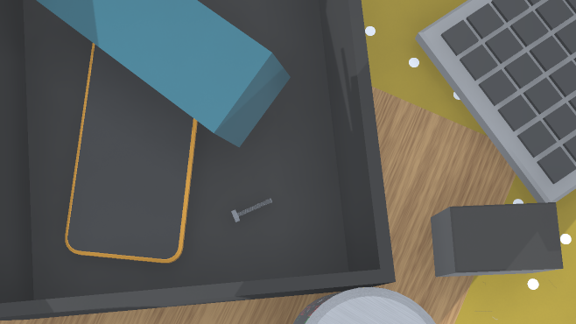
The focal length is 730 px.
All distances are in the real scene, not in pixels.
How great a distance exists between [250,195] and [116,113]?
96mm

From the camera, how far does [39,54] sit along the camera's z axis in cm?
45.4

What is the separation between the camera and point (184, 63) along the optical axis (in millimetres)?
378

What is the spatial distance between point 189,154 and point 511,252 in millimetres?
190

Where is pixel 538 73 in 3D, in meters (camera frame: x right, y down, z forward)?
(0.150, -0.052, 0.446)

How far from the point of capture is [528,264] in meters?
0.390

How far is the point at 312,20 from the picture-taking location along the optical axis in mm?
463

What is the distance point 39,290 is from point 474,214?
25.4cm

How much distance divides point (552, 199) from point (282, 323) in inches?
6.86

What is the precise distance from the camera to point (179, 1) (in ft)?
1.254

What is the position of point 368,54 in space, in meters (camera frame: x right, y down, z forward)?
(0.051, -0.067, 0.463)

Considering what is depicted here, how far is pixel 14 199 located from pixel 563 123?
323 mm

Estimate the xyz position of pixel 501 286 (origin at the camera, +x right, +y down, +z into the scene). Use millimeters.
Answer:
(126, 74, 436)

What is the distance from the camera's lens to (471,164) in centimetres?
45.0

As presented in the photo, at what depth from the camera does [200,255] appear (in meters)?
0.431

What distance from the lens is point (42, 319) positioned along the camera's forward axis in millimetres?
424

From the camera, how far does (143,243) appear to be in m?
0.424
